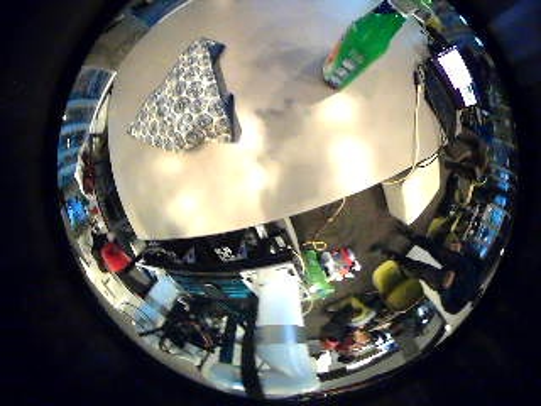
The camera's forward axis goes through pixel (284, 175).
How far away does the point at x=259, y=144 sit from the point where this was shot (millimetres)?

The point at x=259, y=144 sits about 258 mm away.

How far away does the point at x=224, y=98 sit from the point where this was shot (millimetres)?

The point at x=224, y=98 sits about 212 mm away.

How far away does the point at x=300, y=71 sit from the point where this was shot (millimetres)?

The point at x=300, y=71 sits about 235 mm away.

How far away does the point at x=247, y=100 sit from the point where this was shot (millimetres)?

The point at x=247, y=100 sits about 241 mm away.

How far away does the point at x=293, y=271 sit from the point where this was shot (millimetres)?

The point at x=293, y=271 sits about 243 mm away.

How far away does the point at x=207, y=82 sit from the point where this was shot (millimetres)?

The point at x=207, y=82 sits about 194 mm away.

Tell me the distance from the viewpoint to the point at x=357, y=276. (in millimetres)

1305 mm, roughly.

